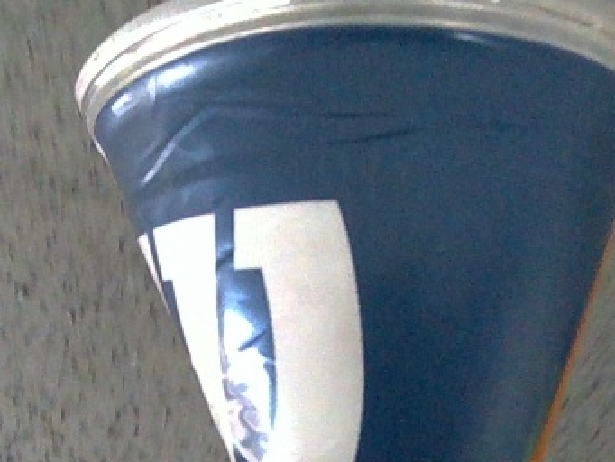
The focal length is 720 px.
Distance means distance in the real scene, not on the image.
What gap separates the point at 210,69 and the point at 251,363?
2.9cm

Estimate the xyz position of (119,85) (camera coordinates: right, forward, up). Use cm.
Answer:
(-2.0, 7.8, 1.5)

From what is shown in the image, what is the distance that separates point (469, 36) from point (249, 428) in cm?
4.2

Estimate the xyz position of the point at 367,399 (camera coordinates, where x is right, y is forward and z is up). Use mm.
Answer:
(5, 65, -15)

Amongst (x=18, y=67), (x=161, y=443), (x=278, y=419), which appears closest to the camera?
(x=278, y=419)

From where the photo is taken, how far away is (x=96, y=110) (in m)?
0.081

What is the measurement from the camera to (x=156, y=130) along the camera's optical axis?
75 mm

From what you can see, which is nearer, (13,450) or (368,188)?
(368,188)

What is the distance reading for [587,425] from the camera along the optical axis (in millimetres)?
179

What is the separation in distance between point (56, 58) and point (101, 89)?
0.476ft

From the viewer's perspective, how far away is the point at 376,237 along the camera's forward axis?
67 millimetres

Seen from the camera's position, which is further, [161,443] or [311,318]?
[161,443]

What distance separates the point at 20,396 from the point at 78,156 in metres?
0.070

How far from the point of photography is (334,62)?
6.9cm

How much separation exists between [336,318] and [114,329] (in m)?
0.141

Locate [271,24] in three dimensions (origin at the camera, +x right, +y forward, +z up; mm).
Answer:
(-3, 69, 19)

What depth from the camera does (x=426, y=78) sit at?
0.224ft

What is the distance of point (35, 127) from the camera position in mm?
208

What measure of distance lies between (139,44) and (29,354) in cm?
14.5

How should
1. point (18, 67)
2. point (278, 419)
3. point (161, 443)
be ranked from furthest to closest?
point (18, 67), point (161, 443), point (278, 419)

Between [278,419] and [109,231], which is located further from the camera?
[109,231]

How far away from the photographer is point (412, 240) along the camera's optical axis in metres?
0.067

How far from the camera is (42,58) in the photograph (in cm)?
21.2
